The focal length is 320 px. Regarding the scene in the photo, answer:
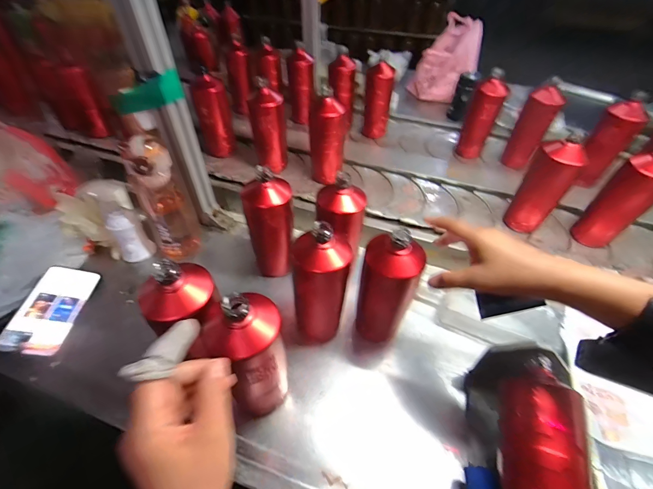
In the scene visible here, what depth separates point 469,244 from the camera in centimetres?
35.0

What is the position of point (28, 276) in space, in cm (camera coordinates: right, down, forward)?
(-52.8, 5.8, 55.8)

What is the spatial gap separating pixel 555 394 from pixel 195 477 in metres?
0.360

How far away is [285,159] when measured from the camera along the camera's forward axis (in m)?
0.802

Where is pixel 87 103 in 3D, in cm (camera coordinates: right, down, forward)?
(-64.4, -37.9, 84.7)

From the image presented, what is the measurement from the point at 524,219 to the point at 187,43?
1351 mm

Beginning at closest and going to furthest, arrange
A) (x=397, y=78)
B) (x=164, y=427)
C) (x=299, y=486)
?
(x=164, y=427) < (x=299, y=486) < (x=397, y=78)

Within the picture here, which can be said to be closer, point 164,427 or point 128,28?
point 164,427

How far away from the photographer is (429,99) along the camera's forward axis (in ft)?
3.668

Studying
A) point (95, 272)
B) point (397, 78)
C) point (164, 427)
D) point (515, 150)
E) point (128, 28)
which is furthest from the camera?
point (397, 78)

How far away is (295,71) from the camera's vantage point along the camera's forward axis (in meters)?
0.893

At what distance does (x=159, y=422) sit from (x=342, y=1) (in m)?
2.108

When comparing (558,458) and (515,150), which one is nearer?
(558,458)

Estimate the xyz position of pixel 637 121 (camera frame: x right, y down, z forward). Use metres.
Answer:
(0.631, -0.249, 0.639)

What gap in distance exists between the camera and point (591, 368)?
299 millimetres

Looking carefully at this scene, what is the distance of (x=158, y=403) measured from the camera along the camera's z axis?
0.222m

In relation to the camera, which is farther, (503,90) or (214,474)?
(503,90)

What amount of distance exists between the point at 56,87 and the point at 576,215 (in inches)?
52.56

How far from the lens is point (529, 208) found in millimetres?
637

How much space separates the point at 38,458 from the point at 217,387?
931 millimetres

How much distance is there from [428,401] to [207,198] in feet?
1.811

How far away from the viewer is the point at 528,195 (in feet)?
2.055

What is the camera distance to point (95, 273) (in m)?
0.589
